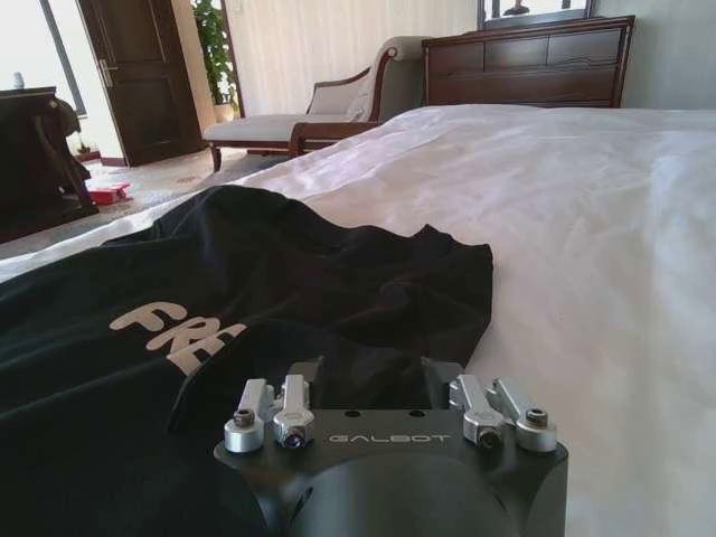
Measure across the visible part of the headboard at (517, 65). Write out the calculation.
Actual size ≈ 112.0 cm
Edges: (425, 70), (625, 61)
Size in pixels = sqrt((625 - 425)^2 + (70 - 61)^2) = 200 px
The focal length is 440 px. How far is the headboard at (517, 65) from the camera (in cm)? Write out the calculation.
Distance from the camera = focal length * actual size / size in pixels = 440 * 112.0 / 200 = 246.4 cm
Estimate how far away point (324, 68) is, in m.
3.733
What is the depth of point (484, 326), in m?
0.311
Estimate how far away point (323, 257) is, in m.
0.415
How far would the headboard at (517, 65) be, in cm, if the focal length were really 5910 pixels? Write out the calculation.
Distance from the camera = focal length * actual size / size in pixels = 5910 * 112.0 / 200 = 3309.6 cm
